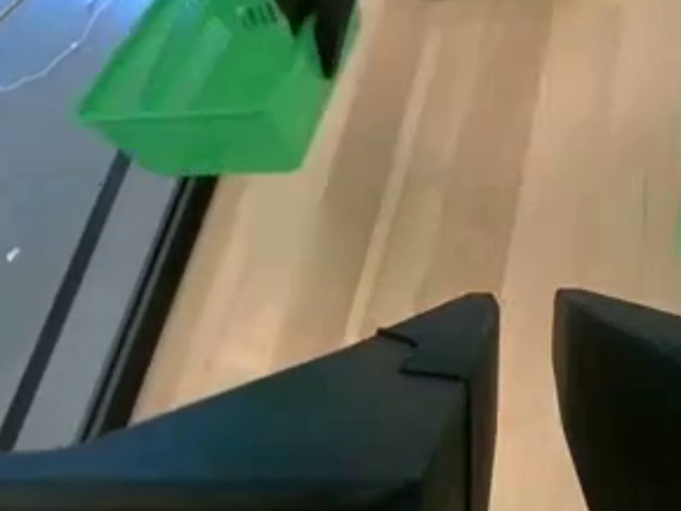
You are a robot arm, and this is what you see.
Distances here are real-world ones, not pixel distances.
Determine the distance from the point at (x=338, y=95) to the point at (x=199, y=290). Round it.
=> 16 cm
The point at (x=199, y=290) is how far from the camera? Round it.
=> 51 cm
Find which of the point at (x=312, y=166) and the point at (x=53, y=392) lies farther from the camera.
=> The point at (x=53, y=392)
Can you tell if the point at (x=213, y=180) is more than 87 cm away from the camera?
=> No
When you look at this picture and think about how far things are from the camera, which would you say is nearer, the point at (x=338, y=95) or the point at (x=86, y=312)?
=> The point at (x=338, y=95)
